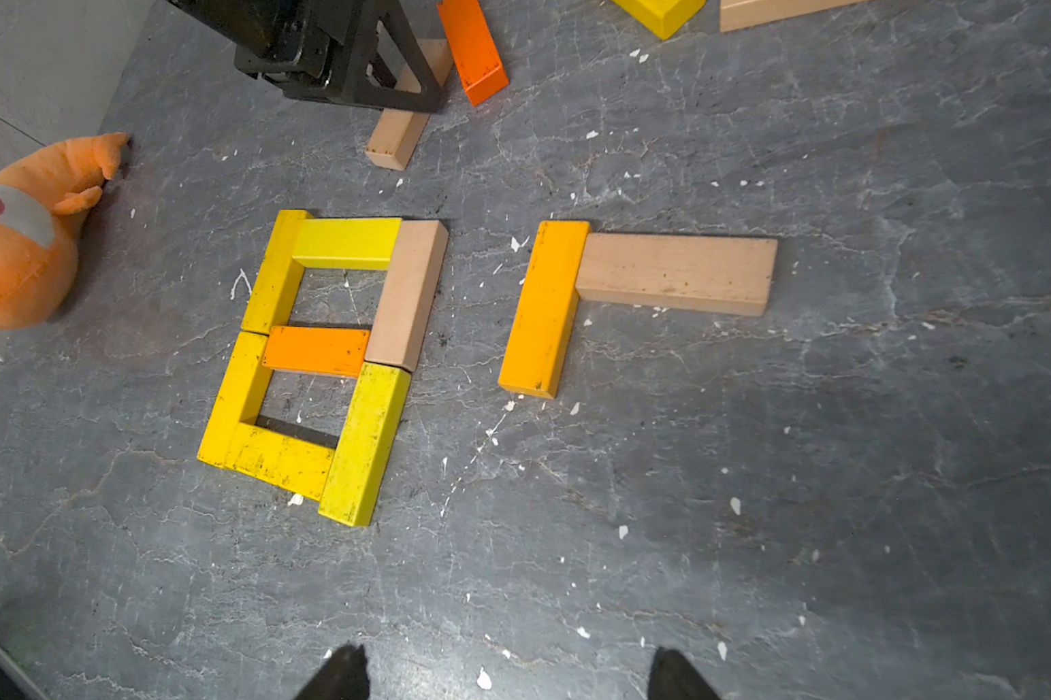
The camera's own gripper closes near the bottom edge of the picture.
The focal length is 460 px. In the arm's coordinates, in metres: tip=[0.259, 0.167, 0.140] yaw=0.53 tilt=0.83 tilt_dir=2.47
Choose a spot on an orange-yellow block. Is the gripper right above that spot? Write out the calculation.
Orange-yellow block: at (326, 352)
Going straight down, the gripper lands at: (619, 609)
Error right in the image: about -0.178 m
Error up in the image: about 0.140 m
Image right, in the arm's axes = (cos(yaw), sin(yaw)) = (cos(0.53), sin(0.53)) = (0.863, 0.506)
Image up, in the arm's axes = (-sin(yaw), cos(yaw)) = (-0.506, 0.863)
Move = error right * image right + error up * image up = -0.178 * (0.863, 0.506) + 0.140 * (-0.506, 0.863) = (-0.224, 0.031) m
New position = tip + move = (0.259, 0.167) + (-0.224, 0.031) = (0.035, 0.198) m
Distance to move = sqrt((-0.224)^2 + 0.031^2) = 0.226 m
Lined up (within 0.02 m)? 0.226 >= 0.02, so no
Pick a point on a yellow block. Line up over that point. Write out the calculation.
Yellow block: at (367, 437)
Going straight down, the gripper lands at: (619, 609)
Error right in the image: about -0.140 m
Error up in the image: about 0.084 m
Image right, in the arm's axes = (cos(yaw), sin(yaw)) = (cos(0.53), sin(0.53)) = (0.863, 0.506)
Image up, in the arm's axes = (-sin(yaw), cos(yaw)) = (-0.506, 0.863)
Move = error right * image right + error up * image up = -0.140 * (0.863, 0.506) + 0.084 * (-0.506, 0.863) = (-0.163, 0.002) m
New position = tip + move = (0.259, 0.167) + (-0.163, 0.002) = (0.096, 0.169) m
Distance to move = sqrt((-0.163)^2 + 0.002^2) = 0.163 m
Already lined up (within 0.02 m)? 0.163 >= 0.02, so no
